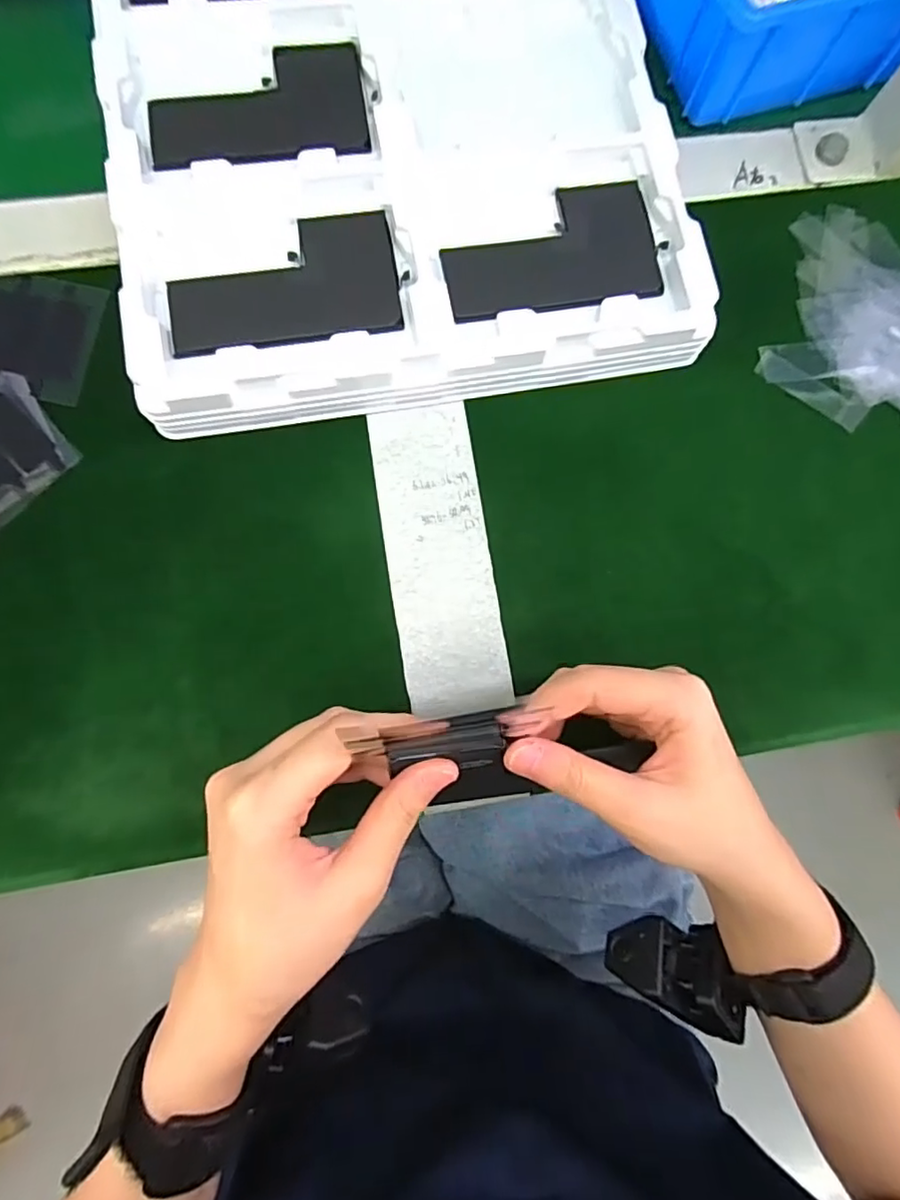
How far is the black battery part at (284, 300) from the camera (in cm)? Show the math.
Edge pixels: (167, 299), (396, 269)
True span ≈ 11.0 cm
Span in pixels = √((396 − 167)² + (299 − 269)²) = 231 px
Focal length ≈ 590 px
Distance = focal length × true span ÷ span in pixels = 590 × 11.0 ÷ 231 = 28.1 cm
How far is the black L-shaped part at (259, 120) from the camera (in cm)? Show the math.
Edge pixels: (148, 116), (364, 97)
True span ≈ 10.9 cm
Span in pixels = √((364 − 148)² + (116 − 97)²) = 217 px
Distance = focal length × true span ÷ span in pixels = 590 × 10.9 ÷ 217 = 29.6 cm
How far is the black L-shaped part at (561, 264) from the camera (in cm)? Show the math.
Edge pixels: (441, 266), (652, 236)
True span ≈ 10.6 cm
Span in pixels = √((652 − 441)² + (266 − 236)²) = 213 px
Distance = focal length × true span ÷ span in pixels = 590 × 10.6 ÷ 213 = 29.4 cm
